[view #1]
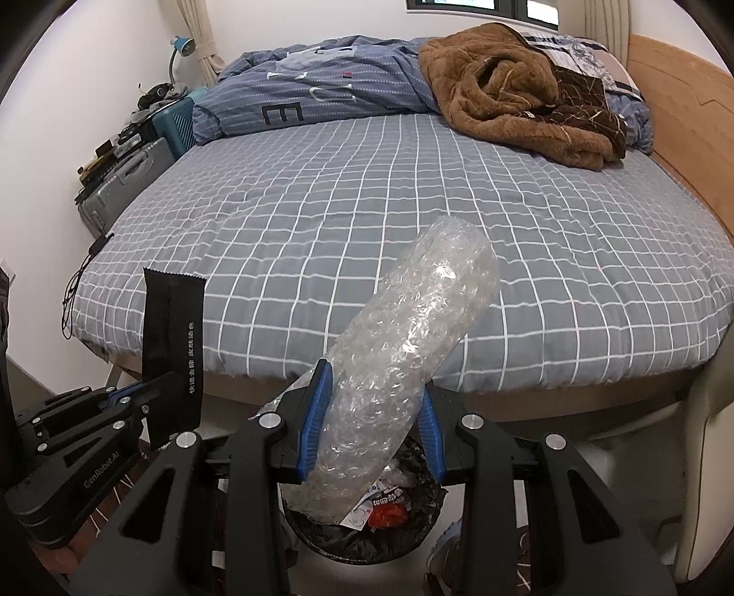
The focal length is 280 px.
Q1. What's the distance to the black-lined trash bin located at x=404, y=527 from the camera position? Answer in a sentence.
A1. The camera is separated from the black-lined trash bin located at x=404, y=527 by 41.0 centimetres.

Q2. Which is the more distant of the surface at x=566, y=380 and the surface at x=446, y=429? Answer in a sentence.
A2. Between the surface at x=566, y=380 and the surface at x=446, y=429, the object deeper in the scene is the surface at x=566, y=380.

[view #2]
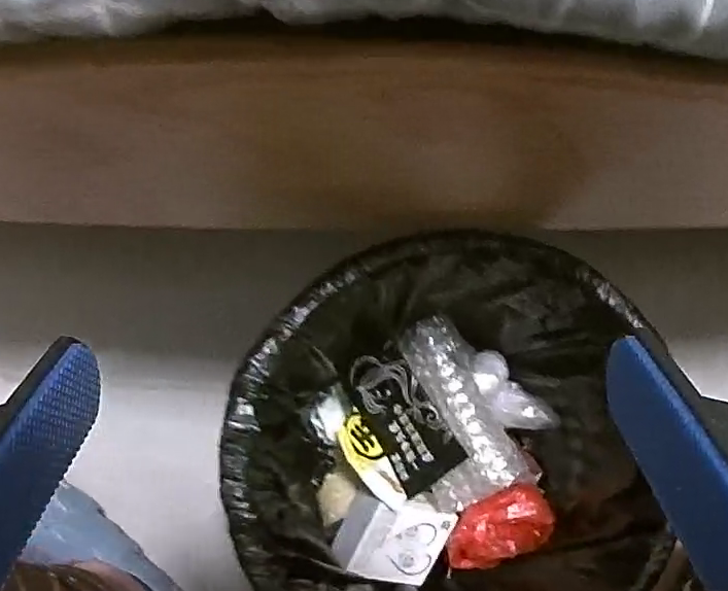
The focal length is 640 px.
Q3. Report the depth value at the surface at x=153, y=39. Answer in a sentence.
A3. The depth at the surface at x=153, y=39 is 21.5 centimetres.

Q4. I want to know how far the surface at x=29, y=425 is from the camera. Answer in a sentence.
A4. Relative to the camera, the surface at x=29, y=425 sits at a depth of 8.7 centimetres.

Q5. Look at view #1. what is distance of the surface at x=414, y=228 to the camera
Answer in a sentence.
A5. The surface at x=414, y=228 appears at a camera distance of 39.4 centimetres.

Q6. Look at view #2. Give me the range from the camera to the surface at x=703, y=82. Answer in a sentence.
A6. The camera's distance to the surface at x=703, y=82 comes out to 23.6 centimetres.

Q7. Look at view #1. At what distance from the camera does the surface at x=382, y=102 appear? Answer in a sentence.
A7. Along the camera's viewing axis, the surface at x=382, y=102 is 78.5 centimetres out.

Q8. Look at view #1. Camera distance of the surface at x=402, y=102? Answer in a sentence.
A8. Measured from the camera, the surface at x=402, y=102 is 78.5 centimetres away.

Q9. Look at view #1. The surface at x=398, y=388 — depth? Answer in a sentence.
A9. The estimated depth of the surface at x=398, y=388 from the camera is 10.6 centimetres.

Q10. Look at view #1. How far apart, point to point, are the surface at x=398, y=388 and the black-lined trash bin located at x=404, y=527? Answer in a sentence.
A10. The distance from the surface at x=398, y=388 to the black-lined trash bin located at x=404, y=527 is 51.0 centimetres.

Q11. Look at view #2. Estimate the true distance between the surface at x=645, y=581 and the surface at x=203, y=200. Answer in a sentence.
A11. The real-world distance between the surface at x=645, y=581 and the surface at x=203, y=200 is approximately 34.6 centimetres.

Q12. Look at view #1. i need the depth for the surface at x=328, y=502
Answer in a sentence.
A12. The depth at the surface at x=328, y=502 is 10.0 centimetres.

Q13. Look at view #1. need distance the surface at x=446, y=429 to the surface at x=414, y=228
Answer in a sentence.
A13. Between the surface at x=446, y=429 and the surface at x=414, y=228, the distance is 34.9 centimetres.

